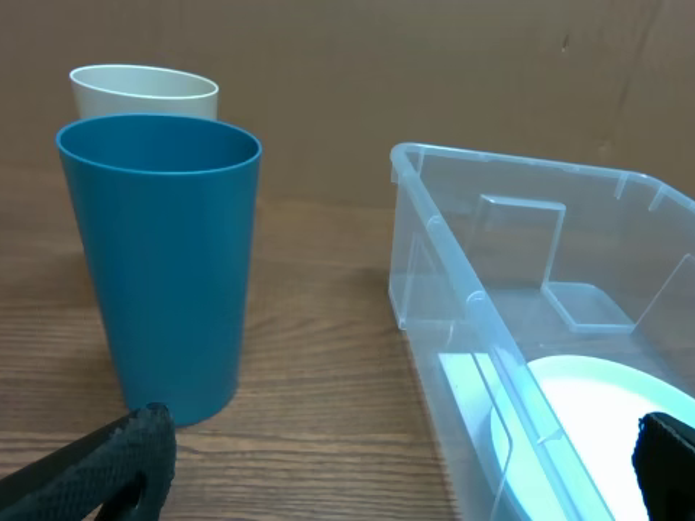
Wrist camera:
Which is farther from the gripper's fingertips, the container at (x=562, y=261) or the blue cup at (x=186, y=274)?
container
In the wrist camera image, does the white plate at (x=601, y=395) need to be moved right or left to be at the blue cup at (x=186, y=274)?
left
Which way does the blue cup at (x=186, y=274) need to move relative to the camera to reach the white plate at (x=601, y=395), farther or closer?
farther
